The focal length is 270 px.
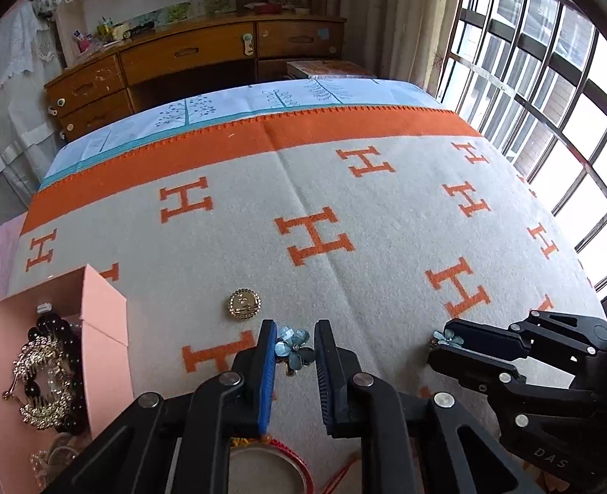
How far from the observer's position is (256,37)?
2.356 ft

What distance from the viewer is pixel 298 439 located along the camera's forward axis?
0.116 m

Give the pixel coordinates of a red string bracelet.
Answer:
(306, 475)

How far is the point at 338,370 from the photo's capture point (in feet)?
0.284

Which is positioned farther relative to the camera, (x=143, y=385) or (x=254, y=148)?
(x=254, y=148)

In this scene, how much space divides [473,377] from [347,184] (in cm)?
17.9

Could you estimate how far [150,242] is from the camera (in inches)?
7.17

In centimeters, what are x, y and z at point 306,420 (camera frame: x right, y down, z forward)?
(0.3, 9.4, 12.3)

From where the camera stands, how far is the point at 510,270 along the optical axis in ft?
0.616

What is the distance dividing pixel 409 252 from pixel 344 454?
0.146 meters

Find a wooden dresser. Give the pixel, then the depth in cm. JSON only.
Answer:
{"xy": [188, 56], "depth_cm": 69.8}

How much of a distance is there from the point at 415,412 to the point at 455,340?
0.328 ft

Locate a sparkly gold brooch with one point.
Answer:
(41, 376)

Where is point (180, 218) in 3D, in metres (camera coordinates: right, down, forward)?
(-0.098, -0.024, 0.197)

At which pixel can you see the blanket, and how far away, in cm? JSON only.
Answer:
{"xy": [378, 210], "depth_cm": 21.2}

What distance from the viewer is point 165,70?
0.707m

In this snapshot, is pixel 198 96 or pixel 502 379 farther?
pixel 198 96

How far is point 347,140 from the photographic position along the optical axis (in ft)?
0.882

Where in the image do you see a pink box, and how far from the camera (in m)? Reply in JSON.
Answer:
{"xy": [104, 310], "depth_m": 0.121}

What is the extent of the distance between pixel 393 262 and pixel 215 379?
148mm

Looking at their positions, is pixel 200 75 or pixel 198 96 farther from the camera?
pixel 200 75

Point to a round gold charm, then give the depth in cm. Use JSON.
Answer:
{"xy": [244, 303], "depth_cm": 15.9}

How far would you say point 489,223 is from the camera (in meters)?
0.218
